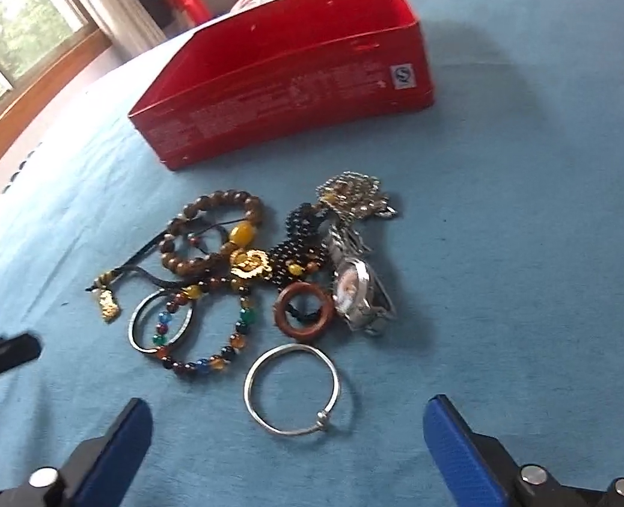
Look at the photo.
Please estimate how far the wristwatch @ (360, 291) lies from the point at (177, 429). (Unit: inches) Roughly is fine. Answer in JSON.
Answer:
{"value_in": 5}
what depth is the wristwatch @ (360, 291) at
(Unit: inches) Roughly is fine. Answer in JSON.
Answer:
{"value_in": 6}
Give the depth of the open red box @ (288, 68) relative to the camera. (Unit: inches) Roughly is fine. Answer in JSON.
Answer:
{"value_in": 10}
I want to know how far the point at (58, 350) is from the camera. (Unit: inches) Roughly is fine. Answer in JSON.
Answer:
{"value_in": 9}
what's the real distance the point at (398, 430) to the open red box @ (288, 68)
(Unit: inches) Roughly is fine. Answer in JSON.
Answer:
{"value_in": 9}
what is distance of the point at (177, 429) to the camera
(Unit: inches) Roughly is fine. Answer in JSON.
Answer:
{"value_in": 7}
